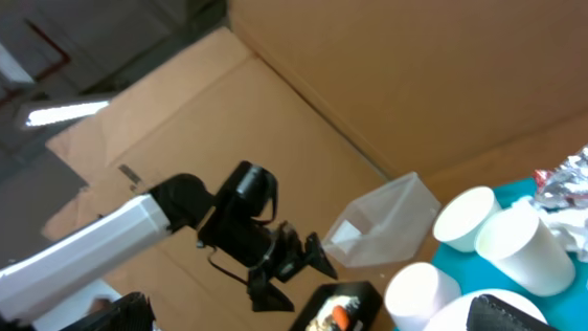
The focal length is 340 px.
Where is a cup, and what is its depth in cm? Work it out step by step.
Pixel: (421, 291)
Endpoints: (392, 319), (441, 272)
Span in pixels = √((441 − 392)² + (319 − 272)²) = 68 px
Physical span ≈ 9.9 cm
Distance from the camera = focal length × physical span / span in pixels = 340 × 9.9 / 68 = 49.5 cm
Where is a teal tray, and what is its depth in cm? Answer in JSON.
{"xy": [567, 308], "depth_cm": 35.3}
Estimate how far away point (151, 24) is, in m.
2.89
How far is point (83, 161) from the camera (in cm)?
86.4
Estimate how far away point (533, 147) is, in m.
0.64
